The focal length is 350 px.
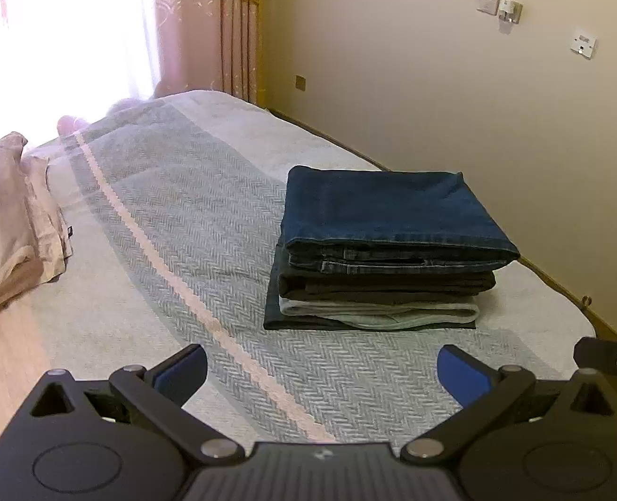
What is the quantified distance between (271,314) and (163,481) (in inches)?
16.95

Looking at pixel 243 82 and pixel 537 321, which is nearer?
pixel 537 321

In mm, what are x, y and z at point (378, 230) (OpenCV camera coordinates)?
(83, -24, 409)

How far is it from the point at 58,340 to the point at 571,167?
1.602 meters

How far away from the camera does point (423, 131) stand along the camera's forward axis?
1.479 m

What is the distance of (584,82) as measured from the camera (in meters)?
0.849

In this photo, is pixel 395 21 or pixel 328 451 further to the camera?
pixel 395 21

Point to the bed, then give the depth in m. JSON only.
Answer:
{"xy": [181, 227], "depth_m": 0.600}

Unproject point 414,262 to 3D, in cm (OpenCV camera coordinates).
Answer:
(13.3, 1.5, 42.4)

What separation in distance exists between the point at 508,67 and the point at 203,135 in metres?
1.140

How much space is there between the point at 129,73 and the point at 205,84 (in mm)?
435

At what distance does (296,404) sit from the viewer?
39.4 centimetres

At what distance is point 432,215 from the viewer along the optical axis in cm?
46.6

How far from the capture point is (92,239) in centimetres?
57.7

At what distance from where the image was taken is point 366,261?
422mm

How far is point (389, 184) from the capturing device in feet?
1.743

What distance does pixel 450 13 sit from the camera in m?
1.105

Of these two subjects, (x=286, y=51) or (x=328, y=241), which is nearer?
(x=328, y=241)
